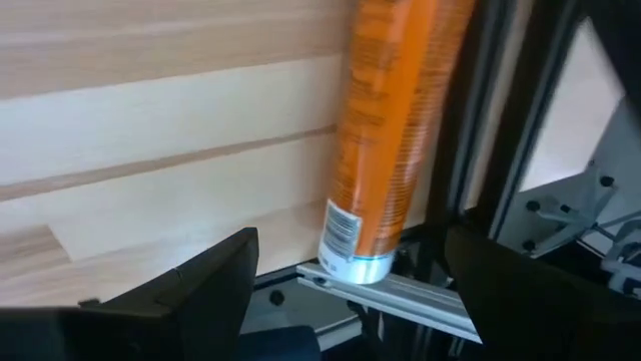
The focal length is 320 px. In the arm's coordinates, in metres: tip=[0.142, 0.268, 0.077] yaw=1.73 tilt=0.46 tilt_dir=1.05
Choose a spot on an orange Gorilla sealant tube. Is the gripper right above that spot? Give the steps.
Orange Gorilla sealant tube: at (408, 30)
Where the gripper would land: (277, 112)
Error right in the image ~ 0.048 m
Error up in the image ~ 0.049 m
Image right, in the arm's axes = (cos(yaw), sin(yaw)) = (cos(1.73), sin(1.73)) = (-0.159, 0.987)
Image up, in the arm's axes = (-sin(yaw), cos(yaw)) = (-0.987, -0.159)
Move = error right * image right + error up * image up = 0.048 * (-0.159, 0.987) + 0.049 * (-0.987, -0.159) = (-0.056, 0.040) m
Target = tip + move = (0.142, 0.268) + (-0.056, 0.040) = (0.086, 0.308) m
Distance to move = sqrt((-0.056)**2 + 0.040**2) = 0.069 m
Lined up (within 0.02 m)? 0.069 >= 0.02, so no
